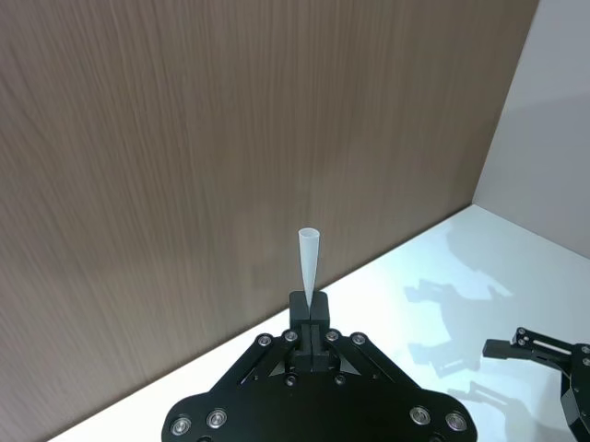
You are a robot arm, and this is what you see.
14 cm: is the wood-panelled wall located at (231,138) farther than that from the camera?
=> yep
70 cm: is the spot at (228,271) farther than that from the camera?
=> nope
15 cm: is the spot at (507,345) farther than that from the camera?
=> yep
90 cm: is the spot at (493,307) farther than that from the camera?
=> nope
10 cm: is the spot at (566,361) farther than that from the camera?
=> yep
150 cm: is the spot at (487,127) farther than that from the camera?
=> nope
